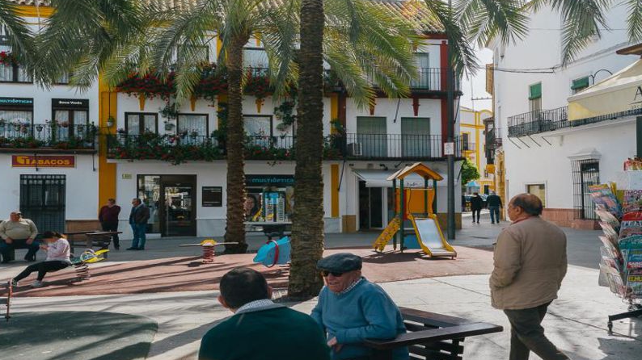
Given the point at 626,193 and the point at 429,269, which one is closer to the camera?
the point at 626,193

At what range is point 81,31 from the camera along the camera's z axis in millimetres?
9334

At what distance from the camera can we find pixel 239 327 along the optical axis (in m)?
2.60

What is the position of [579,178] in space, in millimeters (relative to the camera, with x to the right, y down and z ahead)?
(11350, -54, 27212)

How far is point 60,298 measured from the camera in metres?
9.84

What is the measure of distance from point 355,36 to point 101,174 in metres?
17.1

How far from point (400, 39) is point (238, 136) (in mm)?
4875

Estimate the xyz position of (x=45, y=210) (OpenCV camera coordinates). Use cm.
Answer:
(-1115, 123, 2511)

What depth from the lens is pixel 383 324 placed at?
3893 millimetres

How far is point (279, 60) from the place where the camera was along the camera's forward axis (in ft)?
53.4

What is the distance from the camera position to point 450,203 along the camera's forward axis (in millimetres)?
20161

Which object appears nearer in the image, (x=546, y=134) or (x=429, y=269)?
(x=429, y=269)

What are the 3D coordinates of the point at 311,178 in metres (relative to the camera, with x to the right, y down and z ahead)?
(-0.14, -0.02, 9.30)

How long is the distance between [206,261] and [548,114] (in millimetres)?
20765

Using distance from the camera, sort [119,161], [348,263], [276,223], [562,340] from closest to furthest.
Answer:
[348,263] → [562,340] → [276,223] → [119,161]

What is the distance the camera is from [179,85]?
55.1ft

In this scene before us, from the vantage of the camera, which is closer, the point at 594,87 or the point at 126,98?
the point at 594,87

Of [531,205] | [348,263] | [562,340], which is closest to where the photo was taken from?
[348,263]

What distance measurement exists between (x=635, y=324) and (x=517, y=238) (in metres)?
3.51

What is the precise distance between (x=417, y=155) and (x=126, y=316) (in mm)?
21952

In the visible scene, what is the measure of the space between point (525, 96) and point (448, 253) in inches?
780

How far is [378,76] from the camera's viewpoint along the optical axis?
16240mm

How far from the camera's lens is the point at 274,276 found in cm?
1182
